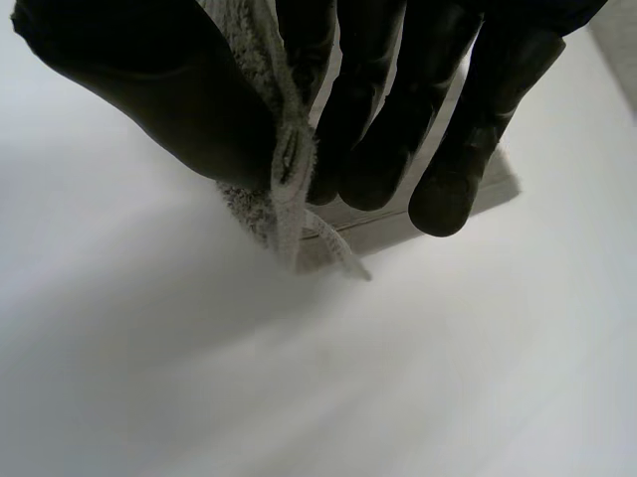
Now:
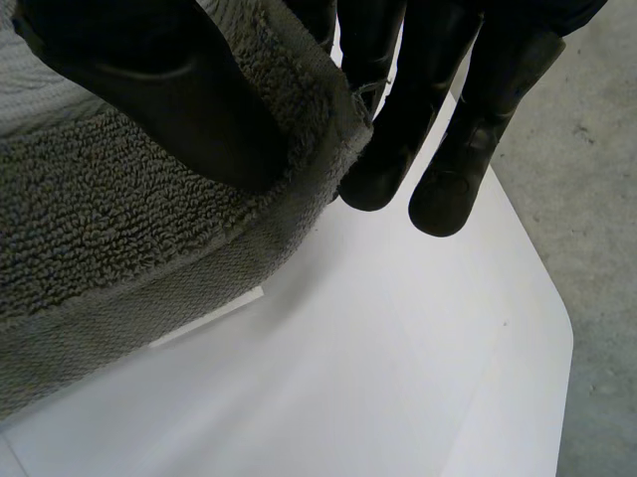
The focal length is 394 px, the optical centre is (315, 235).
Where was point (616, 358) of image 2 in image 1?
out of view
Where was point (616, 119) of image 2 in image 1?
out of view
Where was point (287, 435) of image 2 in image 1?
[507, 298]
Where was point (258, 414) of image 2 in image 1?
[494, 283]
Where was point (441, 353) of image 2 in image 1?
[599, 295]
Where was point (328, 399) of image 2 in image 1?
[527, 291]
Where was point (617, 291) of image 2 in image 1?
out of view
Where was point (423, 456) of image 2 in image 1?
[581, 347]
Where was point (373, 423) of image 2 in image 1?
[551, 314]
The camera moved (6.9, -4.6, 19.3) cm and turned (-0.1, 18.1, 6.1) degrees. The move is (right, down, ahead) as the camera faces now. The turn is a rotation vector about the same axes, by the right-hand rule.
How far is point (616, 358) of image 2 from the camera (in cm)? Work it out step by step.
Match in image 1: out of view, so can't triangulate
Depth ≈ 51.8 cm
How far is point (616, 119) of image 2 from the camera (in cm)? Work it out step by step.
Match in image 1: out of view, so can't triangulate
Depth ≈ 43.3 cm
